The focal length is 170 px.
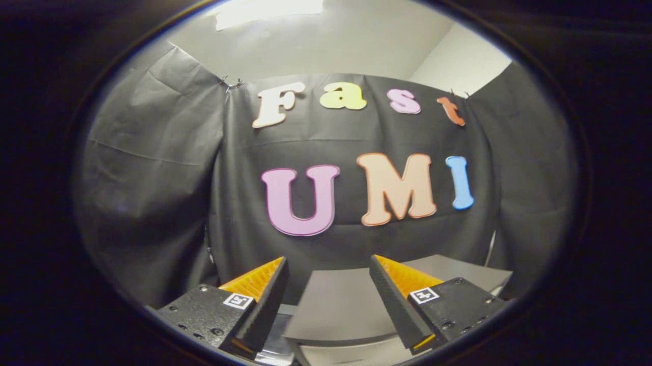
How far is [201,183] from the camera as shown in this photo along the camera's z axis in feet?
1.402

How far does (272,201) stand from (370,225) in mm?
263

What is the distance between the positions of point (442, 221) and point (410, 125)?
38.6 cm

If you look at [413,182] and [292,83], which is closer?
[413,182]

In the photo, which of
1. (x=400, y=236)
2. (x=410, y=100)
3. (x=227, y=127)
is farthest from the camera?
(x=410, y=100)

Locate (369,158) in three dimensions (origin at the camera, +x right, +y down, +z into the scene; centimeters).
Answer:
(10.9, -9.9, 44.7)

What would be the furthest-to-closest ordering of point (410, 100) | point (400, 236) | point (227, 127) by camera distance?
point (410, 100)
point (227, 127)
point (400, 236)

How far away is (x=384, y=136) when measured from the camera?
47.2 centimetres

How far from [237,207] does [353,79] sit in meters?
0.721

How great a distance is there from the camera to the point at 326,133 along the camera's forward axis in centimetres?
46.5

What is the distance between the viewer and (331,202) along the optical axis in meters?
0.414

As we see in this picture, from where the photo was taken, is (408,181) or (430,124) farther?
(430,124)

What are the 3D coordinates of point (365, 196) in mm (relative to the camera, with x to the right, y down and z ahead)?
(90, 19, 415)

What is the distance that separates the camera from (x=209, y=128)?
1.507 ft

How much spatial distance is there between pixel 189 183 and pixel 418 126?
814mm

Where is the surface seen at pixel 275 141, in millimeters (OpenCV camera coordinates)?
(-160, -165, 453)

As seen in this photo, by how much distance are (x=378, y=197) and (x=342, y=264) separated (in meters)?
0.215

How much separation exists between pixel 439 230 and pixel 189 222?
77.7 centimetres

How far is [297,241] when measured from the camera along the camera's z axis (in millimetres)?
402

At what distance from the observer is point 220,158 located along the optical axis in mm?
439

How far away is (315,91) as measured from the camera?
521 mm

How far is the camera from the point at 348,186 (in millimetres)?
422

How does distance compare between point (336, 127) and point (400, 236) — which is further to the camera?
point (336, 127)
